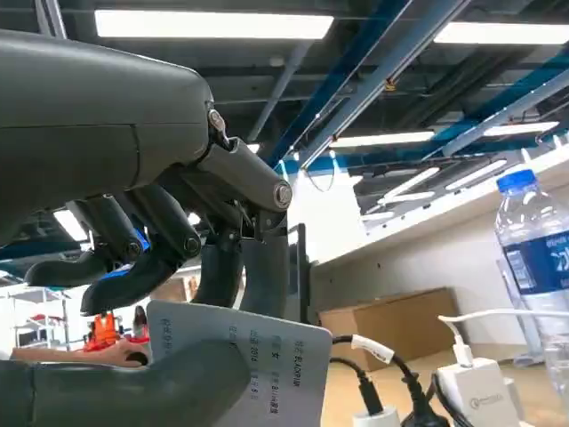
So how far away from us is the bottle in this picture?
Roughly 0.34 meters

Which sits further from the lens, the surface at <338, 217> or the surface at <172, 56>?
The surface at <338, 217>

How far are the surface at <332, 186> and the surface at <321, 207> from each other?
Roughly 0.34 meters

